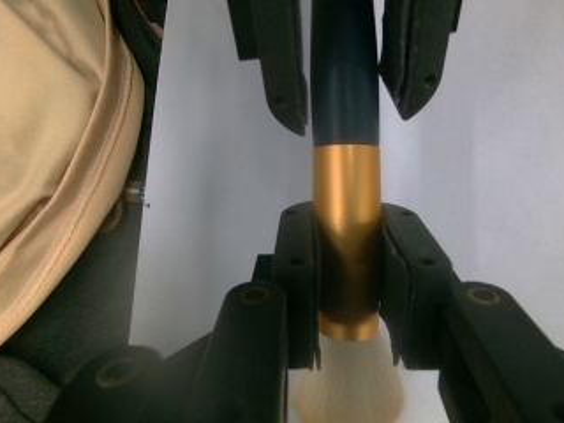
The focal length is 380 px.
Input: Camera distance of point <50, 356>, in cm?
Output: From where the picture was taken, point <50, 356> is about 21.8 cm away.
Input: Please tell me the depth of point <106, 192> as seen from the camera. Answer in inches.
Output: Point <106, 192> appears at a camera distance of 8.8 in.
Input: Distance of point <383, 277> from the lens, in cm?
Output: In camera coordinates, point <383, 277> has a depth of 8.0 cm.
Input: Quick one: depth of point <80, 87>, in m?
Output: From the lens, point <80, 87> is about 0.218 m away.
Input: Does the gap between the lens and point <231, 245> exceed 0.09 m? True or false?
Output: true
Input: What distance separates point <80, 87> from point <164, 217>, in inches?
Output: A string stretched from point <80, 87> to point <164, 217> would measure 4.1 in.
